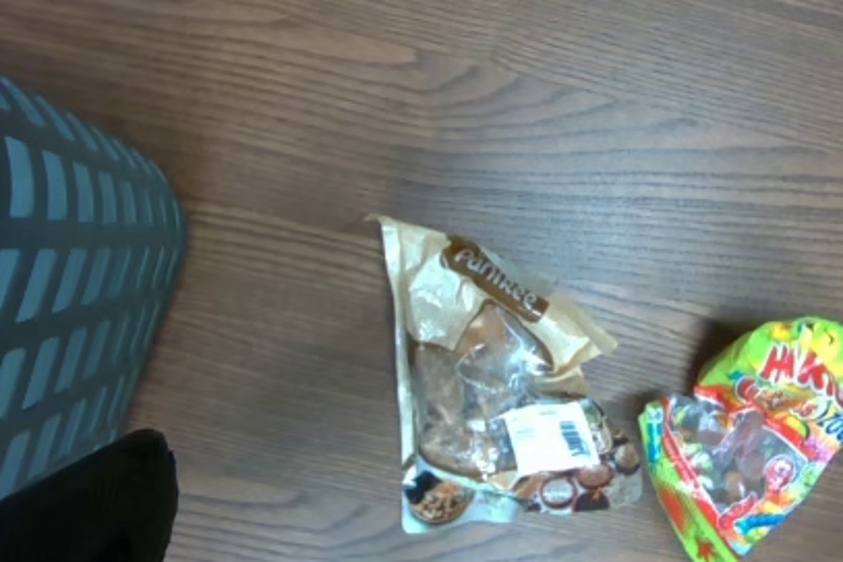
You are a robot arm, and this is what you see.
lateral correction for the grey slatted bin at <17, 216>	158 millimetres to the left.
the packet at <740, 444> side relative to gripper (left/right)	Right.
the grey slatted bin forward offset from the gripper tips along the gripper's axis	119 millimetres.
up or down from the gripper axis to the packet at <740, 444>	Down.
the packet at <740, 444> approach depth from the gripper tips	234 millimetres.
